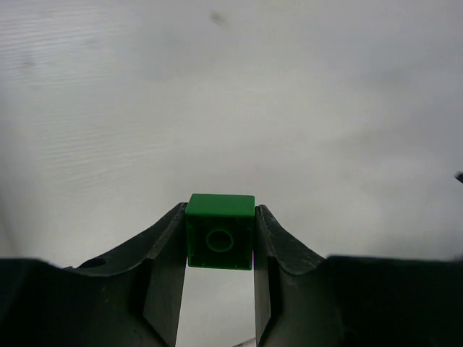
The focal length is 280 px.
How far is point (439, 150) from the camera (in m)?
0.460
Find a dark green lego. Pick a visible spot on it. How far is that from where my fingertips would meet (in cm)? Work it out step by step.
Where the fingertips would meet: pixel (218, 210), depth ≈ 14.9 cm
Dark green lego: pixel (219, 220), depth ≈ 12.4 cm
Forward = object depth - fingertip depth = 12.4 - 14.9 = -2.5 cm
Right of the fingertips ≈ 0.2 cm
Down from the fingertips ≈ 0.2 cm
Total distance = √(forward² + right² + down²) = √((-2.5)² + 0.2² + 0.2²) = 2.5 cm
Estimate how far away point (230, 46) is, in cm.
31.6
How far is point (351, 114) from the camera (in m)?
0.388
